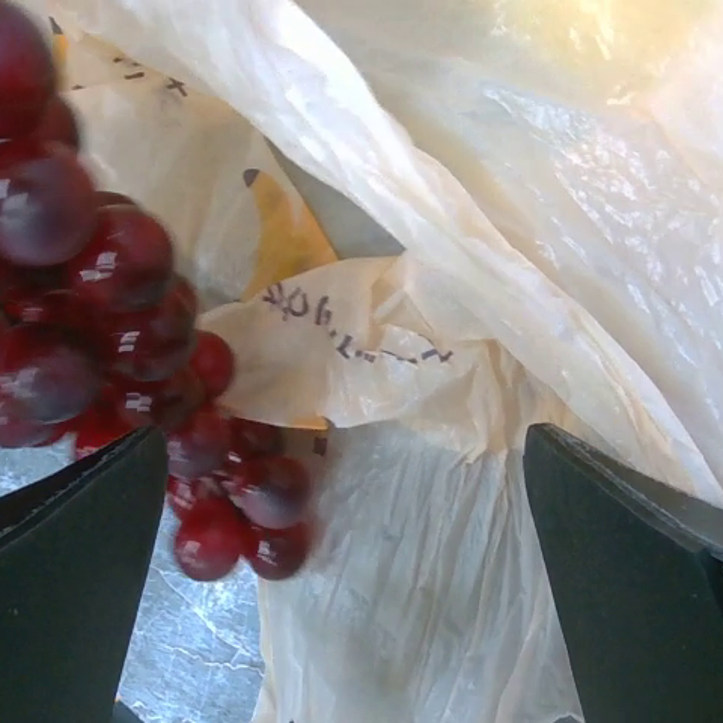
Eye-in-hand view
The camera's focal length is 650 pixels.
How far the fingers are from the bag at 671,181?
0.12 metres.
